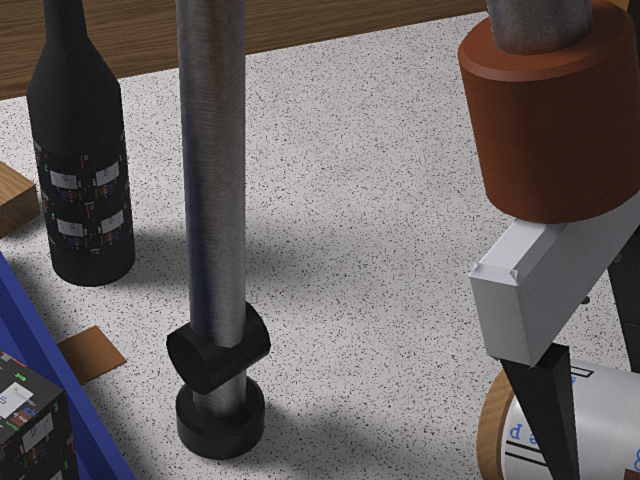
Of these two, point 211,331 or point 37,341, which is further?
point 37,341

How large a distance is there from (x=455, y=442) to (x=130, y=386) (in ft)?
0.885

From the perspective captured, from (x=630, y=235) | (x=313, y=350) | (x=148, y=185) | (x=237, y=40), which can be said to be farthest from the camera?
(x=148, y=185)

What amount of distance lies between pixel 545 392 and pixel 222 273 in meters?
0.342

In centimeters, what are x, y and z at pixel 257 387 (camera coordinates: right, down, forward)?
(-5.0, 11.7, 97.2)

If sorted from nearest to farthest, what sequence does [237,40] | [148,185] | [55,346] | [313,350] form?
1. [237,40]
2. [55,346]
3. [313,350]
4. [148,185]

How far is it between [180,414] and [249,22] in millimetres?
2121

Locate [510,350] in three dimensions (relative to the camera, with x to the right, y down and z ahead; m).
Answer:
(0.081, 0.047, 0.521)

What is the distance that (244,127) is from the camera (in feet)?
2.534

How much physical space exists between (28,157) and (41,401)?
525mm

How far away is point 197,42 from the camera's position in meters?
0.712

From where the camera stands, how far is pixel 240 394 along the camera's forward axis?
3.081ft

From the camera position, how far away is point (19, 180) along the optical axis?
44.91 inches

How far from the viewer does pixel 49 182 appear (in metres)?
1.022

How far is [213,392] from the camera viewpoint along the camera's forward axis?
92.4 centimetres

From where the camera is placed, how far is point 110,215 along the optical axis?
41.31 inches

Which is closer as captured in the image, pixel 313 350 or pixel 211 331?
pixel 211 331

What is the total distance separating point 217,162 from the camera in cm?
77.2

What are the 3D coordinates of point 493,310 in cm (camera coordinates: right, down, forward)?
(7.3, 2.9, 51.3)

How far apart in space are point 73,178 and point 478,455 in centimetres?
49.6

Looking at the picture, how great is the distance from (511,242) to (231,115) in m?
0.284

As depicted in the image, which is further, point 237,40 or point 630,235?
point 237,40

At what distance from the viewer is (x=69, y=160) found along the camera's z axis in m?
0.996
